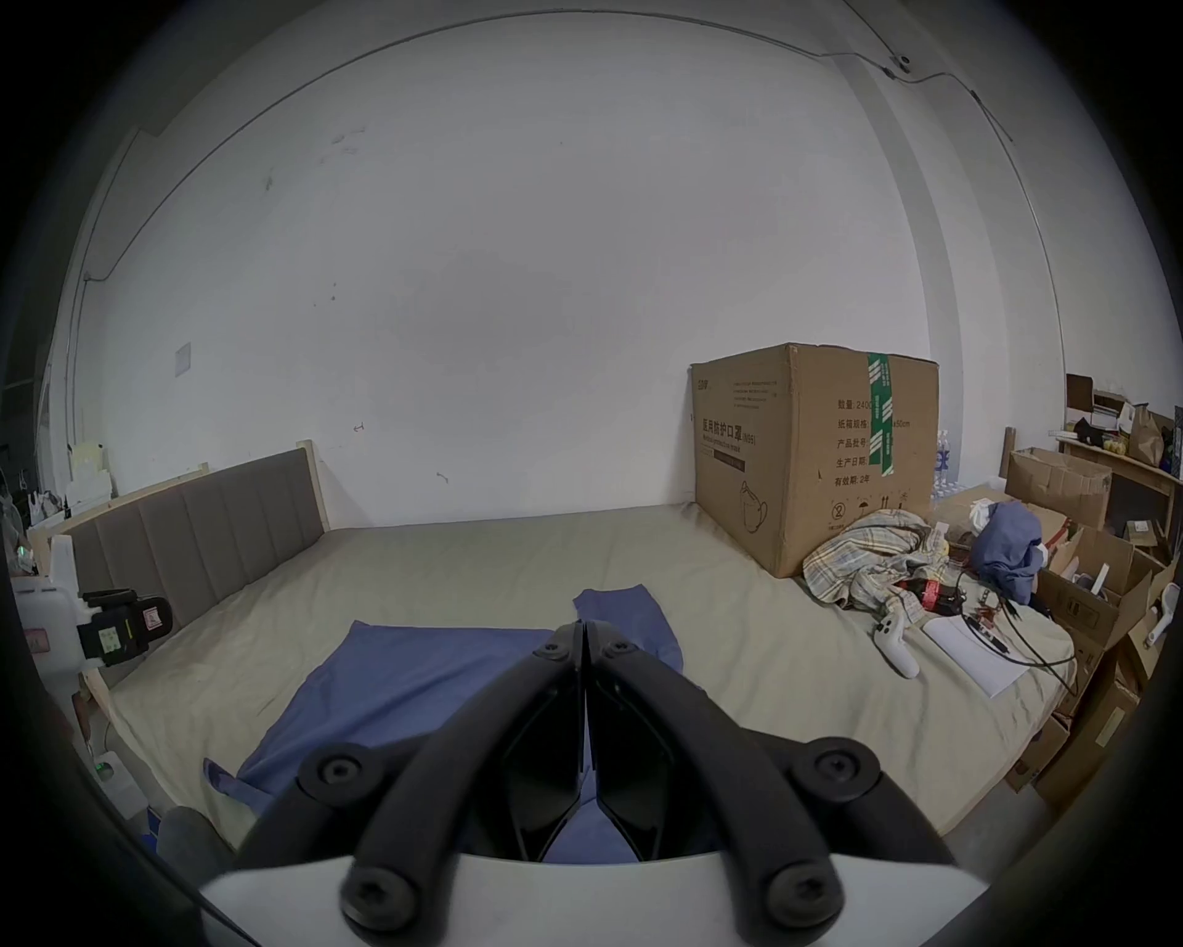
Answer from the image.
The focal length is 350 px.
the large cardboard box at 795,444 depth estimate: 61 centimetres
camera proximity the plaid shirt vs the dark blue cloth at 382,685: the dark blue cloth
